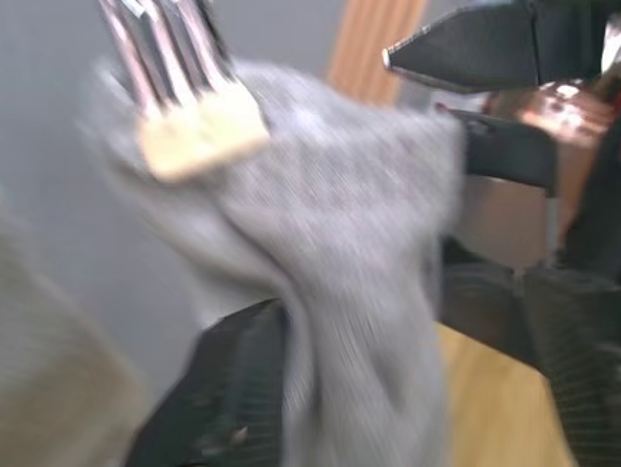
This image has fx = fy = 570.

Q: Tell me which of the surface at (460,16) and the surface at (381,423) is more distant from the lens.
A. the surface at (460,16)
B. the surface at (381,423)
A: A
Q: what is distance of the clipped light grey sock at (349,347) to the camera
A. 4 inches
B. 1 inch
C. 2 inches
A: A
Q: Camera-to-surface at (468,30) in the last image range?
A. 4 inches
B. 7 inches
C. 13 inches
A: B
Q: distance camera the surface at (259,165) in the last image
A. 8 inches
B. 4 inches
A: B
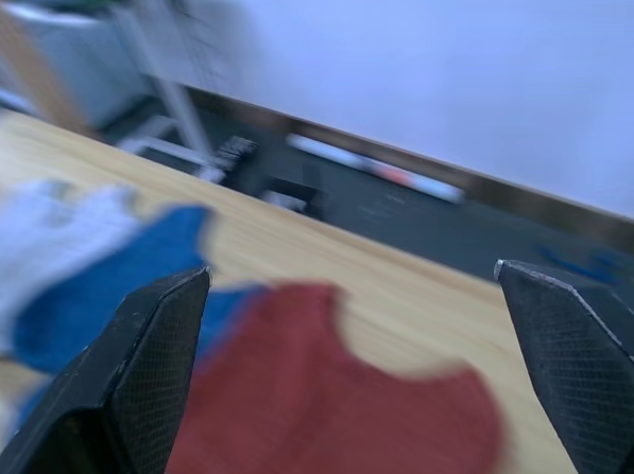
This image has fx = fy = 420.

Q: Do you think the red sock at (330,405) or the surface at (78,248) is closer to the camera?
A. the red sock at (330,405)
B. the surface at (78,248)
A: A
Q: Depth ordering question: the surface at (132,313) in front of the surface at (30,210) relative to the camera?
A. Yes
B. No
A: A
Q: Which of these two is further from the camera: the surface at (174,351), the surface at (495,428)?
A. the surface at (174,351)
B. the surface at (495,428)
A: B
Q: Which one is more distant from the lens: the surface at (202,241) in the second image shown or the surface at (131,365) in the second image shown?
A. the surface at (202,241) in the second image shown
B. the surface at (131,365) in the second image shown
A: A
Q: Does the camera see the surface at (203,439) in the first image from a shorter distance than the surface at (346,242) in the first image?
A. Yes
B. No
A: A
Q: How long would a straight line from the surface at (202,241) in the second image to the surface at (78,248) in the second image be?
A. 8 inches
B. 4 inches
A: B
